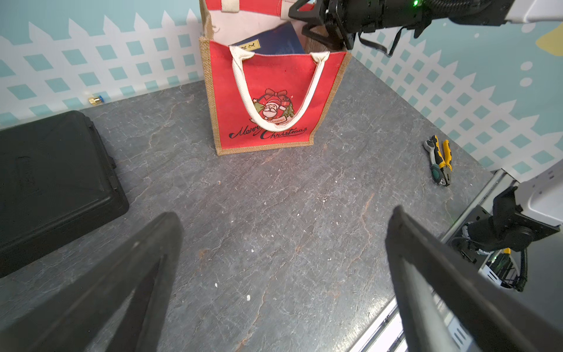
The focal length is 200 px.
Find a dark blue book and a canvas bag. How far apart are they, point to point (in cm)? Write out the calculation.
Dark blue book: pixel (278, 40), depth ≈ 35.0 cm
Canvas bag: pixel (251, 81), depth ≈ 32.0 cm
Offset across the image ≈ 9.2 cm
Depth offset = 35.0 − 32.0 = 3.0 cm
Distance = √(offset across the image² + depth offset²) = √(9.2² + 3.0²) = 9.7 cm
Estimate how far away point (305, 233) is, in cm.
40.6
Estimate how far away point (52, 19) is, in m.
0.382
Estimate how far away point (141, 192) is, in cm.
39.1
